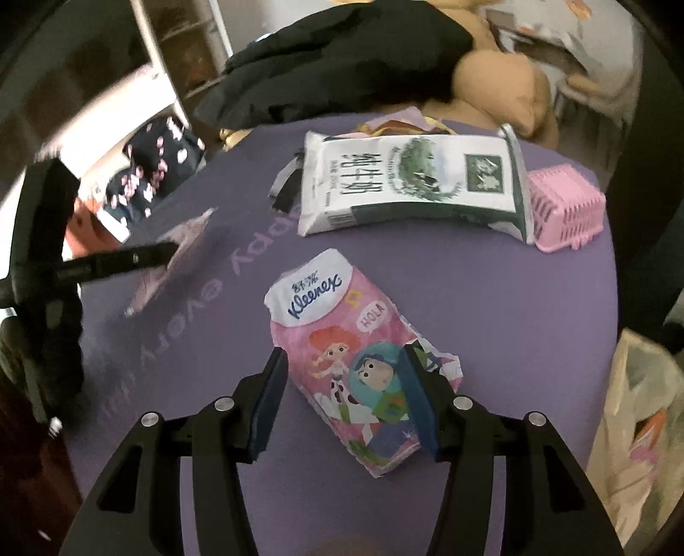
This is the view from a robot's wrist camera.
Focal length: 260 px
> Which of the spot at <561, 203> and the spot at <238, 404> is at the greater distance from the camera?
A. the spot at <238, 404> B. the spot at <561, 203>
B. the spot at <561, 203>
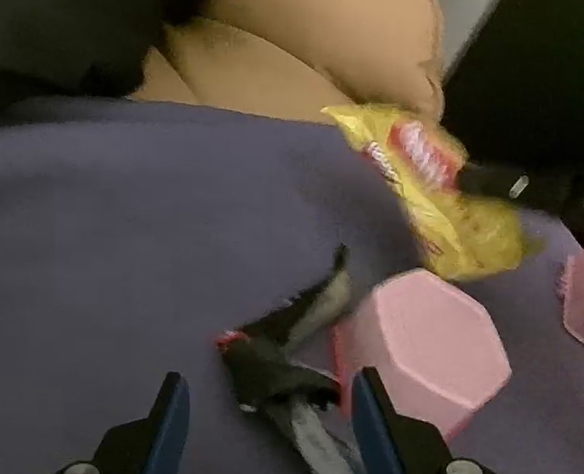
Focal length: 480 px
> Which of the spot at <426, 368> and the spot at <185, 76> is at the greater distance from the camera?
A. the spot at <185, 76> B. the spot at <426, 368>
A. the spot at <185, 76>
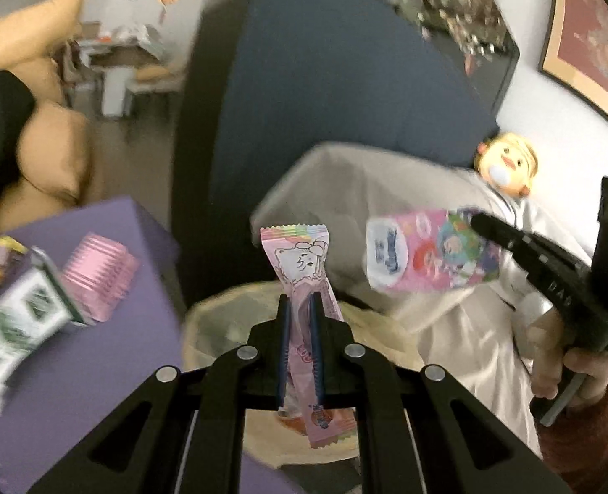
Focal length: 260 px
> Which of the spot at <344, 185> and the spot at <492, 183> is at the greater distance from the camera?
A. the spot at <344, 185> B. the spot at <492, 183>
B. the spot at <492, 183>
